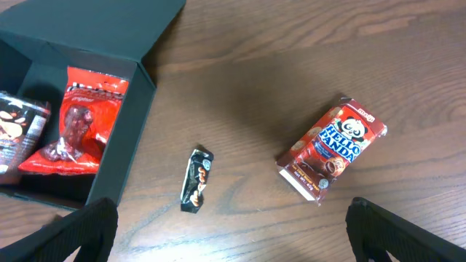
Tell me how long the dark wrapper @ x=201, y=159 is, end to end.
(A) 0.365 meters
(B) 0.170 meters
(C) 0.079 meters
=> C
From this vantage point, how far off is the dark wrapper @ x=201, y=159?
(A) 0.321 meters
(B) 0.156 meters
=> A
